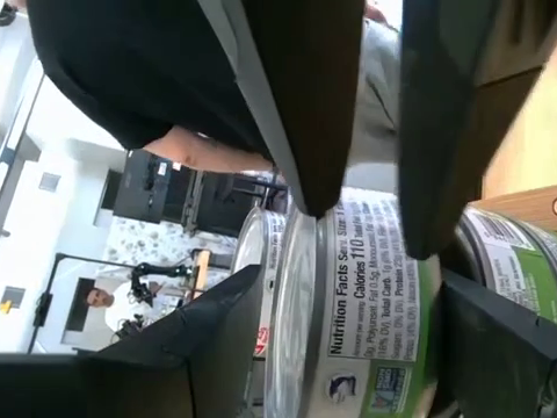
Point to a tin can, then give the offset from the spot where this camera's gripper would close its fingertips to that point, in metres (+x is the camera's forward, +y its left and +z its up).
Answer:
(368, 289), offset (-0.022, -0.001, 0.001)

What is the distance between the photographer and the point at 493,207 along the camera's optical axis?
0.173 meters

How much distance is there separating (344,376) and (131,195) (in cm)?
330.8

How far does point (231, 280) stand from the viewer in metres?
0.090

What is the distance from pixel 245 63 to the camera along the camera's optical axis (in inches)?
2.97

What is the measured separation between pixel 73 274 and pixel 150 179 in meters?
1.158

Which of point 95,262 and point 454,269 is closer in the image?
point 454,269

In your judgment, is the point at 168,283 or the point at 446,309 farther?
the point at 168,283

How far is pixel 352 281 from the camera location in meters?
0.087

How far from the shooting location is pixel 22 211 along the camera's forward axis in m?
3.637

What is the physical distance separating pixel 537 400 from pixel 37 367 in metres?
0.069

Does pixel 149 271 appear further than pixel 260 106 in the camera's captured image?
Yes

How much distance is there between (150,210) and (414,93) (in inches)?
130.59

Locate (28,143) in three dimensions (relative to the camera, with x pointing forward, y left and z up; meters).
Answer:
(3.789, 2.370, 0.624)

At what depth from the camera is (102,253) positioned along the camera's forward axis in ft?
12.037

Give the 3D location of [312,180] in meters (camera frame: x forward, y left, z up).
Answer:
(0.087, -0.008, 0.007)

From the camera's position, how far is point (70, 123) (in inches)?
153.18

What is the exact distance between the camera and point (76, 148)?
3837mm
